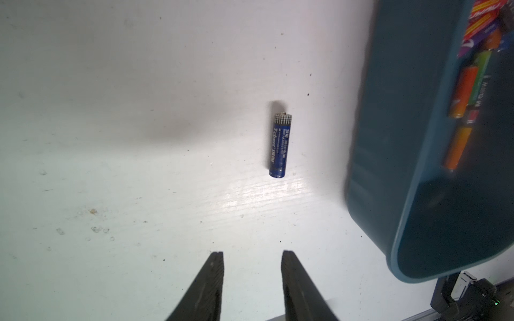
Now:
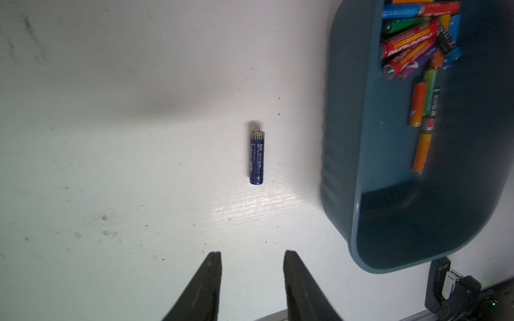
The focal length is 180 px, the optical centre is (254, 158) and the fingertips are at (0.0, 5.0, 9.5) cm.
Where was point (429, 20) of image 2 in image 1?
out of view
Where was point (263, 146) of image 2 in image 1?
[288, 133]
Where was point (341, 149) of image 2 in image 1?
[386, 140]
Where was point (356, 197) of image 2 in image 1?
[407, 201]
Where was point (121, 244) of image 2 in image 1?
[114, 242]
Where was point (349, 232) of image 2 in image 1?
[390, 240]
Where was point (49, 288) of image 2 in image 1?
[26, 291]
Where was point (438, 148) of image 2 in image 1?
[475, 144]
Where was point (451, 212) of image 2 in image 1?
[486, 216]
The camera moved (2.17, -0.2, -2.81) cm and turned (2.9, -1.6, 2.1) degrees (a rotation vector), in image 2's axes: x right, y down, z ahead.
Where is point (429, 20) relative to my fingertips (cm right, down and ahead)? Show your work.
Same point in image 1: out of view, so can't triangulate
Estimated depth ~ 15.8 cm
Right of the camera ~ 15.4 cm
Down from the camera ~ -11.4 cm
Offset = (right, down, depth) - fingertips = (15.4, -11.4, 15.8) - (0.0, 5.0, 9.5) = (15.4, -16.4, 6.3) cm
Is that point where the fingertips would close? no
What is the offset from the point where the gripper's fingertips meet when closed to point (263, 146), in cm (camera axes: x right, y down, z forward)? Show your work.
Same point in image 1: (288, 133)
Lens distortion: small
Corrected for the turn = (288, 133) rotated by (-2.9, 1.6, -2.1) degrees = (292, 141)
Parallax in x = 292 - 263 = 29 px
Pixels from centre = 292 - 254 = 38 px
Depth = (focal length * move right - pixels from centre * move ahead) / parallax = (180 * 2.17 - 38 * (-2.81)) / 29 = (390.6 - (-106.78)) / 29 = 497.38 / 29 = 17.2 cm
Right of the camera ~ 0.8 cm
Down from the camera ~ -1.0 cm
Offset = (right, down, depth) - fingertips = (0.8, -1.0, 17.2) - (0.0, 5.0, 9.5) = (0.8, -6.0, 7.7) cm
Is that point where the fingertips would close? no
